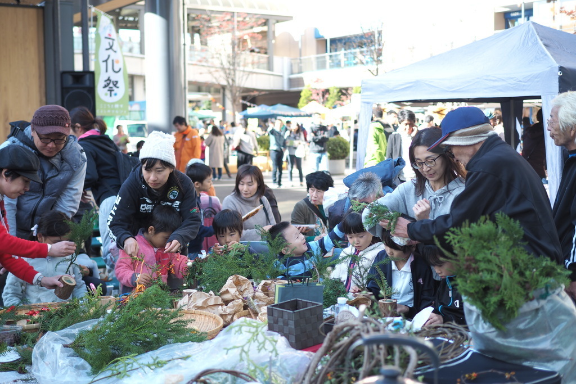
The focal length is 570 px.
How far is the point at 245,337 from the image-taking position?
2.16 metres

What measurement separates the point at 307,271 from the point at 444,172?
1.04 m

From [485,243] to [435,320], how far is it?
0.74 meters

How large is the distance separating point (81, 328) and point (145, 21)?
803 cm

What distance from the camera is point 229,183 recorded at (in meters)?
15.2

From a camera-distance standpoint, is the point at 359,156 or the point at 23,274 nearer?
the point at 23,274

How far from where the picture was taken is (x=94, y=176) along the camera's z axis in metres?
5.13

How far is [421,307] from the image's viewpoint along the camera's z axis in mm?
3057

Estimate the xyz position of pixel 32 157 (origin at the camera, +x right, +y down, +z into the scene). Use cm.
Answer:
(-142, -19, 319)

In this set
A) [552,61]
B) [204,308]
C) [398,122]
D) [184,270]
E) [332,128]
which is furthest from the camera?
[332,128]

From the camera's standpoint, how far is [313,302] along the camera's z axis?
2.41 m

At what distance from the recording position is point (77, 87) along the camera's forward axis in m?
7.32

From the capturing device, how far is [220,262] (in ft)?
10.9

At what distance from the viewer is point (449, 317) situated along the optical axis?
2.83 meters

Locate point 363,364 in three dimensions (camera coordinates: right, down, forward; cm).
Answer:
(22, 50, 165)

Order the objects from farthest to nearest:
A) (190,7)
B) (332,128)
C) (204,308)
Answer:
(190,7)
(332,128)
(204,308)

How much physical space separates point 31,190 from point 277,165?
10.5 metres

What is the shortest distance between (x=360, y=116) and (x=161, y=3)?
429cm

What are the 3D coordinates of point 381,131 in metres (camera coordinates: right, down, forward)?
(1.43, -0.93, 8.80)

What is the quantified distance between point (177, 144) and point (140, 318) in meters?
7.32

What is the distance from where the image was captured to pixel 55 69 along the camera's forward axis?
7961mm

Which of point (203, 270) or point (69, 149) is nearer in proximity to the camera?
point (203, 270)

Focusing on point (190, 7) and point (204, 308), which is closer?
point (204, 308)
